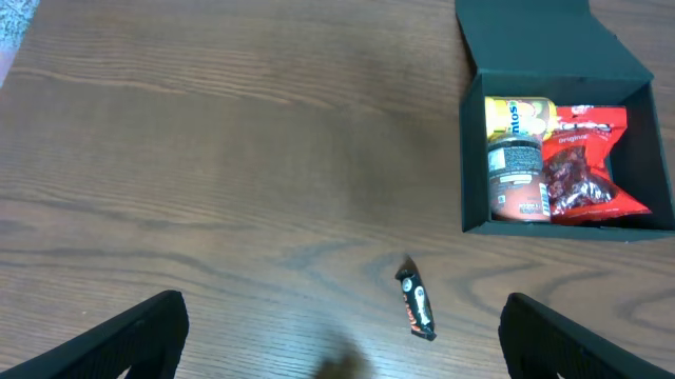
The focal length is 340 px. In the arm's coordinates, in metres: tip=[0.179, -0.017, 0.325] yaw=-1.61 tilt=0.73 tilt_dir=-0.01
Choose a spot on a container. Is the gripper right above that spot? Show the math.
Container: at (474, 158)
Spot straight below the gripper: (344, 292)
Gap right in the picture ~ 0.158 m
Gap up in the picture ~ 0.159 m
Picture right, in the arm's axes = (cos(yaw), sin(yaw)) = (cos(-1.61), sin(-1.61)) = (-0.039, -0.999)
Picture up, in the arm's axes = (-sin(yaw), cos(yaw)) = (0.999, -0.039)
Move = gap right * picture right + gap up * picture up = 0.158 * (-0.039, -0.999) + 0.159 * (0.999, -0.039) = (0.153, -0.164) m
Target = tip + move = (0.179, -0.017) + (0.153, -0.164) = (0.332, -0.181) m
Length of the move = sqrt(0.153**2 + (-0.164)**2) = 0.224 m
Lined up (within 0.02 m)? 0.224 >= 0.02, so no
